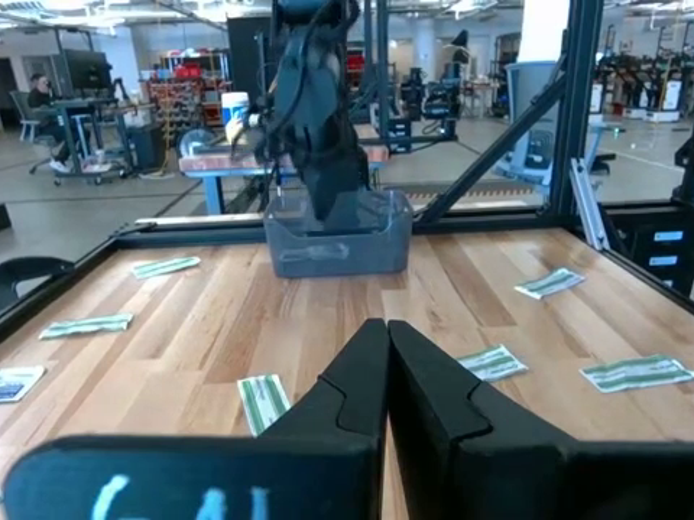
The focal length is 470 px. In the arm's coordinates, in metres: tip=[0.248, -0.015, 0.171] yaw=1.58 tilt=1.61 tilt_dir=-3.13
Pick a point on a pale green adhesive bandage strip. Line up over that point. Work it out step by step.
Pale green adhesive bandage strip: pixel (265, 399)
Spot straight below the gripper: below the picture
Gap right in the picture ≈ -0.090 m
Gap up in the picture ≈ 0.239 m
Picture right, in the arm's axes = (cos(yaw), sin(yaw)) = (cos(1.58), sin(1.58)) = (-0.009, 1.000)
Picture up, in the arm's axes = (-sin(yaw), cos(yaw)) = (-1.000, -0.009)
Move = gap right × picture right + gap up × picture up = -0.090 × (-0.009, 1.000) + 0.239 × (-1.000, -0.009) = (-0.238, -0.092) m
New position = tip + move = (0.248, -0.015) + (-0.238, -0.092) = (0.010, -0.107) m
Length of the move = √((-0.238)² + (-0.092)²) = 0.255 m
Already lined up (within 0.02 m)? 0.255 ≥ 0.02, so no
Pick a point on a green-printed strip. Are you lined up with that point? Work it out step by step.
Green-printed strip: pixel (657, 358)
Spot straight below the gripper: below the picture
Gap right in the picture ≈ 0.258 m
Gap up in the picture ≈ 0.275 m
Picture right, in the arm's axes = (cos(yaw), sin(yaw)) = (cos(1.58), sin(1.58)) = (-0.009, 1.000)
Picture up, in the arm's axes = (-sin(yaw), cos(yaw)) = (-1.000, -0.009)
Move = gap right × picture right + gap up × picture up = 0.258 × (-0.009, 1.000) + 0.275 × (-1.000, -0.009) = (-0.277, 0.256) m
New position = tip + move = (0.248, -0.015) + (-0.277, 0.256) = (-0.029, 0.241) m
Length of the move = √((-0.277)² + 0.256²) = 0.377 m
Lined up (within 0.02 m)? 0.377 ≥ 0.02, so no
